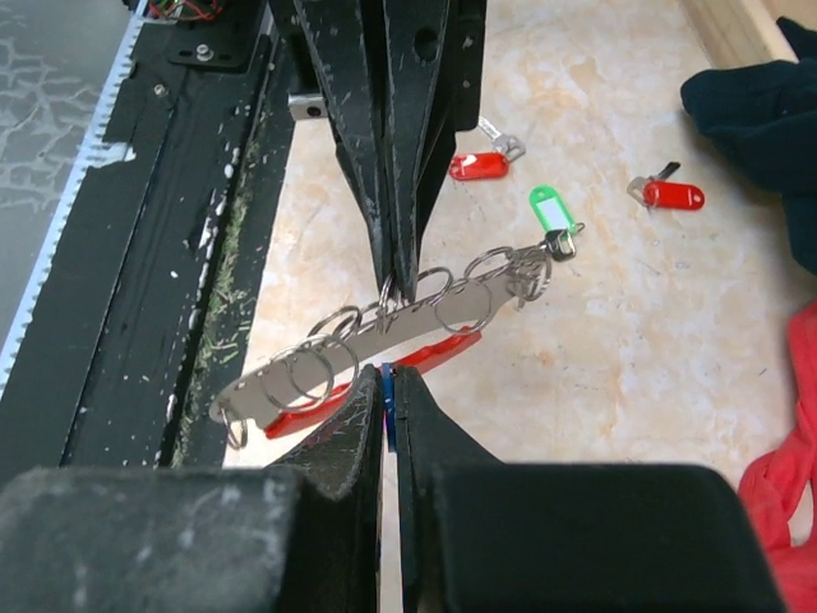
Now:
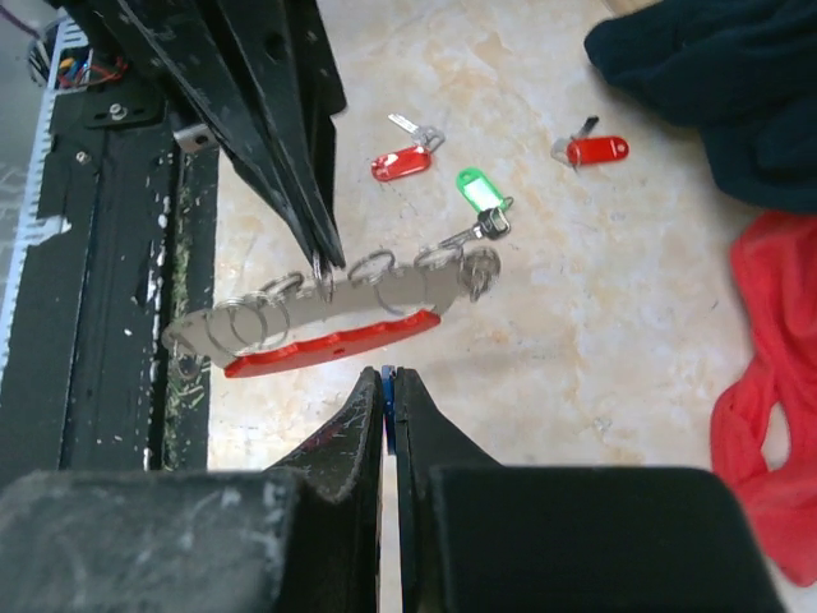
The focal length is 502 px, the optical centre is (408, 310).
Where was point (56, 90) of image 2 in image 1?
[144, 17]
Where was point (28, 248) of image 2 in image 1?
[88, 169]
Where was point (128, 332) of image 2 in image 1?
[174, 274]
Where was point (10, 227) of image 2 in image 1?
[74, 144]
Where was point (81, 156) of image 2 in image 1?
[158, 88]
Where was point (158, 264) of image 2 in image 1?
[217, 214]
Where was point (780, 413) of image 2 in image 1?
[809, 492]
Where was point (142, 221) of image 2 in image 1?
[207, 167]
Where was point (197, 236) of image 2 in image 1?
[258, 194]
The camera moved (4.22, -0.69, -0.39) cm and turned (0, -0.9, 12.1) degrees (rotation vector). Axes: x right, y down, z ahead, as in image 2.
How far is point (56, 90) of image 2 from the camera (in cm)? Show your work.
In image 1: (144, 17)
Lens distortion: small
Without the rotation = (144, 17) rotated by (0, 0.9, -12.1) degrees = (99, 80)
Shift in x = 99 − 56 = 43 px
Pixels from centre = 99 − 408 = -309 px
Depth = (focal length × move right − pixels from centre × move ahead) ÷ shift = (502 × 4.22 − (-309) × (-0.39)) ÷ 43 = (2118.44 − 120.51) ÷ 43 = 1997.93 ÷ 43 = 46.5 cm
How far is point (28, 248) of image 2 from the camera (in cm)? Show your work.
In image 1: (88, 169)
Lens distortion: small
Without the rotation = (88, 169) rotated by (0, 0.9, -12.1) degrees = (77, 239)
Shift in x = 77 − 28 = 49 px
Pixels from centre = 77 − 408 = -331 px
Depth = (focal length × move right − pixels from centre × move ahead) ÷ shift = (502 × 4.22 − (-331) × (-0.39)) ÷ 49 = (2118.44 − 129.09) ÷ 49 = 1989.35 ÷ 49 = 40.6 cm
